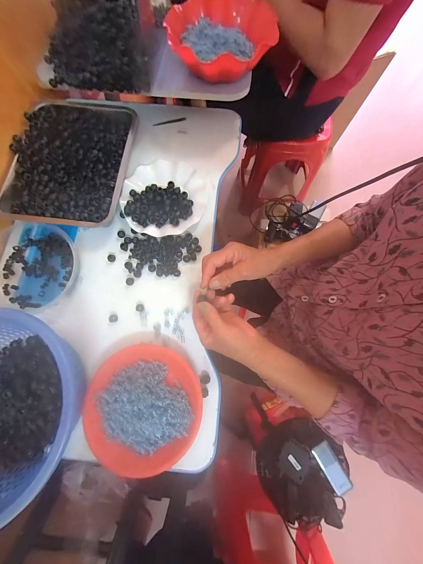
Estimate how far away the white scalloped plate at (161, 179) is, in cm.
44.9
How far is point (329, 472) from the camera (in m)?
0.578
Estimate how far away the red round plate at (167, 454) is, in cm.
34.7
